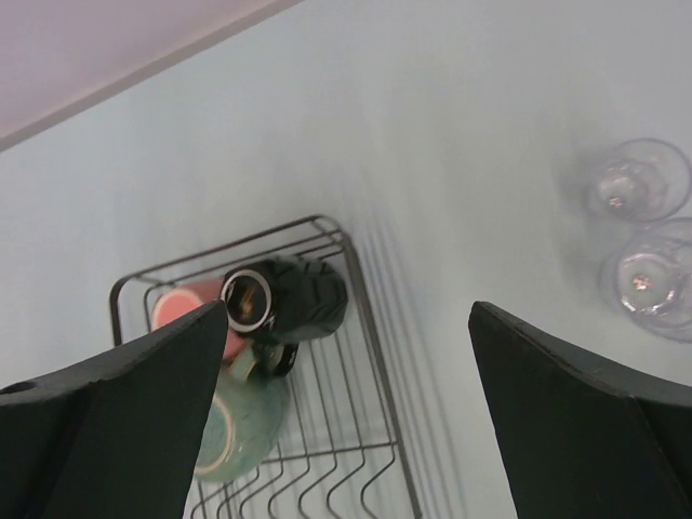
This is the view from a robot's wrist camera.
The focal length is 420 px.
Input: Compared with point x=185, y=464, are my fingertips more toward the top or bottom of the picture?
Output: Top
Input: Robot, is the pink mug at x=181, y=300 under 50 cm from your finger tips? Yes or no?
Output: Yes
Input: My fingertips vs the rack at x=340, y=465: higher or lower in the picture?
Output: Higher
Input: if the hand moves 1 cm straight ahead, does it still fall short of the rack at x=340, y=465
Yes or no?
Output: Yes
